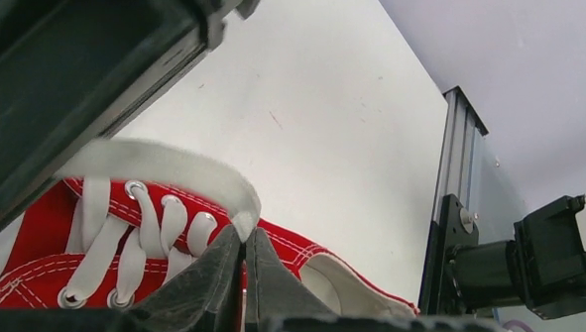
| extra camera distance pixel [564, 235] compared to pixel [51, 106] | 27.3 cm |
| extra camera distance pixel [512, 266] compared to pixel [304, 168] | 6.3 cm |
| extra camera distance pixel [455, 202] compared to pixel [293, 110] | 15.9 cm |
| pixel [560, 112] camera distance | 61.6 cm |
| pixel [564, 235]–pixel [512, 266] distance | 5.9 cm |
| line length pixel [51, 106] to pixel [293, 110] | 27.3 cm |
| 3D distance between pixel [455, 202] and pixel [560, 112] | 24.1 cm |
